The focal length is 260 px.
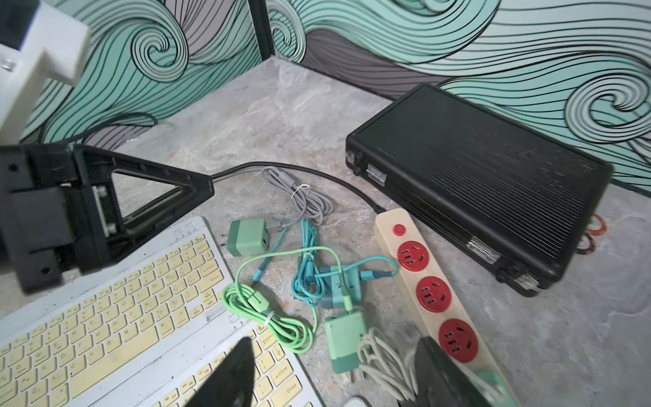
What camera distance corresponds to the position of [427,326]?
0.259 meters

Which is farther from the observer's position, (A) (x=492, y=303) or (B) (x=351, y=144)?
(B) (x=351, y=144)

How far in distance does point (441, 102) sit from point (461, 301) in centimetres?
29.2

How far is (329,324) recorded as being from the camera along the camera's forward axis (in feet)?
0.837

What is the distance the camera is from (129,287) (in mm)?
327

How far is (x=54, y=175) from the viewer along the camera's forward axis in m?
0.133

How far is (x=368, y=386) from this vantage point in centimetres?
25.7

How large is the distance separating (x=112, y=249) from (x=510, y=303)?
377mm

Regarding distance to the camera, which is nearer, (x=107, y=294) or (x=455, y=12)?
(x=107, y=294)

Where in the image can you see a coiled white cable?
[383,363]

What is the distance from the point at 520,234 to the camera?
0.276 metres

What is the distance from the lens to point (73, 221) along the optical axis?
0.447ft

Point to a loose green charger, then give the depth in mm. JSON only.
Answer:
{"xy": [345, 343], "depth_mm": 251}

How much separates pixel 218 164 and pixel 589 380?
0.544 m

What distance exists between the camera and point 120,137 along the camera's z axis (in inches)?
21.17

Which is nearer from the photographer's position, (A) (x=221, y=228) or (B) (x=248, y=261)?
(B) (x=248, y=261)

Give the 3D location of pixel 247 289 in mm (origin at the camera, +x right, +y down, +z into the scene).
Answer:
(-90, 93, 299)

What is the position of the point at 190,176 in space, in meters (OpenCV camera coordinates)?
(-0.099, -0.019, 0.192)

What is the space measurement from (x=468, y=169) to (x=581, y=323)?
20.1 centimetres
